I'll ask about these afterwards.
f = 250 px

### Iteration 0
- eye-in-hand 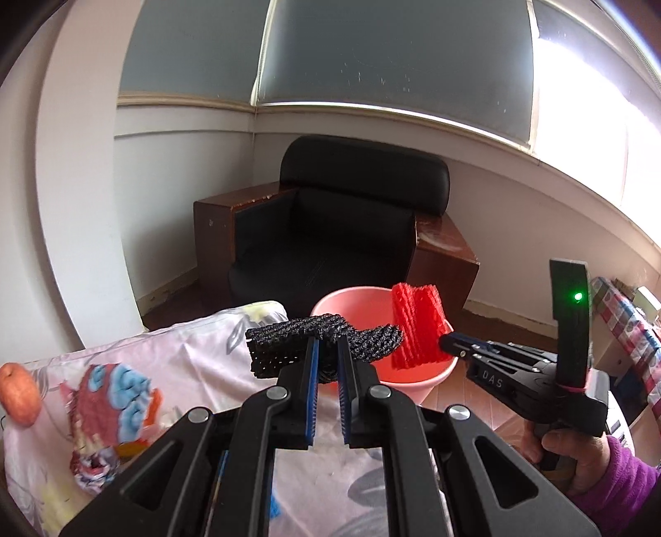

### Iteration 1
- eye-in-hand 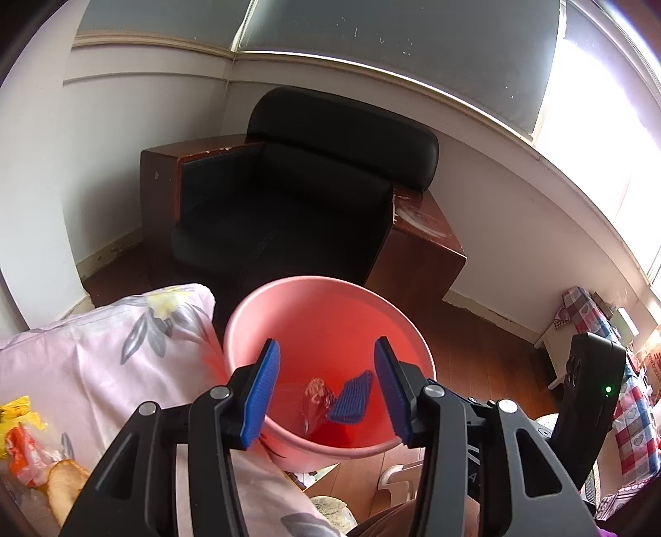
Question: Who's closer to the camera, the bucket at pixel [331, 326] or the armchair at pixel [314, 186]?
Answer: the bucket

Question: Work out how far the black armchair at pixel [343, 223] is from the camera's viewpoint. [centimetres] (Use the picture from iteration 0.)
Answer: 108.4cm

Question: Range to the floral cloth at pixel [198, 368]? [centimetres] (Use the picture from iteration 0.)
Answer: 28.1cm

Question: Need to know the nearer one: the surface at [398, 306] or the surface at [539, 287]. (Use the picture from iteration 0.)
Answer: the surface at [398, 306]

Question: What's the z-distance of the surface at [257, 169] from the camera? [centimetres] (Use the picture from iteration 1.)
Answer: 92.5cm

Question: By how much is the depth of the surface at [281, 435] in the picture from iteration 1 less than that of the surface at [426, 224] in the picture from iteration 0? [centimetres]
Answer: 67.1cm

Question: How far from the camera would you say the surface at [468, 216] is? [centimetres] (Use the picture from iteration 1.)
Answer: 107.6cm

